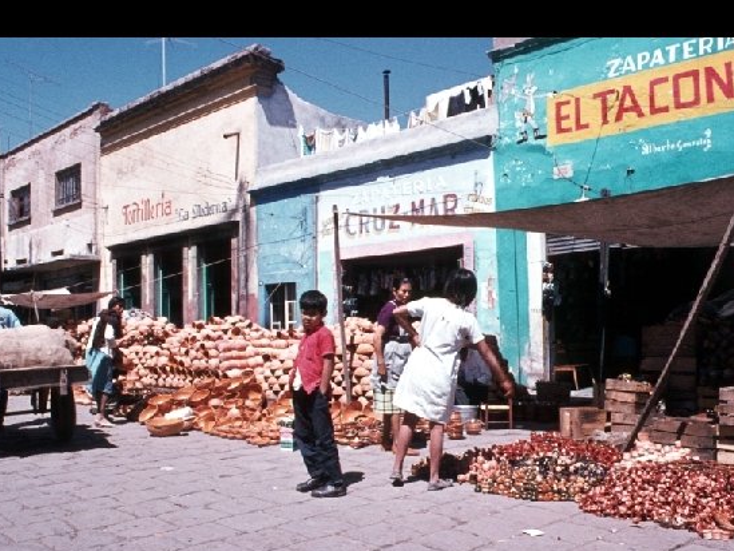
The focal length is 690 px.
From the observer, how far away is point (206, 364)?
10.9 metres

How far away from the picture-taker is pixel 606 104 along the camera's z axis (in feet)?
33.5

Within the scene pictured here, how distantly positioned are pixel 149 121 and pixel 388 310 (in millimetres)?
14511

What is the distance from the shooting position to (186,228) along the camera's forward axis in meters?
17.5

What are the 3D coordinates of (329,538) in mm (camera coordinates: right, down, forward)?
(-227, 1586, 4126)

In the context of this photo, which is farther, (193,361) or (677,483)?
(193,361)

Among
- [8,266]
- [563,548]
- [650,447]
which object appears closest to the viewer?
[563,548]

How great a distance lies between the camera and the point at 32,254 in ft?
77.3

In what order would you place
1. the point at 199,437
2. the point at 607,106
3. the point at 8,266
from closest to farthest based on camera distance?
the point at 199,437 → the point at 607,106 → the point at 8,266

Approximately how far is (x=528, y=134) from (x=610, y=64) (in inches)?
60.5

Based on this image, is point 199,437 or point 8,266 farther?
point 8,266

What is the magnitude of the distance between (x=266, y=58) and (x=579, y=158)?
829 centimetres

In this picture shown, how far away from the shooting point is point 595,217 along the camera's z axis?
22.1ft

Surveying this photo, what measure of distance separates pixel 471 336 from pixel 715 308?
300 cm

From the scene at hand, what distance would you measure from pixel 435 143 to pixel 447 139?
0.24 m

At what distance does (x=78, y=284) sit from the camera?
21.9 meters

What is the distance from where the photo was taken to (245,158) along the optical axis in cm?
1611

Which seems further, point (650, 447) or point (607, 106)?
point (607, 106)

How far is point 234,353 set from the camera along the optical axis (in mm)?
10359

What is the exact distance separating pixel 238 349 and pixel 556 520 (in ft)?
22.4

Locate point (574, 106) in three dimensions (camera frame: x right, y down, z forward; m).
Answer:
(3.11, -2.55, 10.58)

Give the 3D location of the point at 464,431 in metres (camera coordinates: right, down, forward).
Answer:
(1.11, 1.78, 7.91)

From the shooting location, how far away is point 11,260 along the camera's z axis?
2482 cm
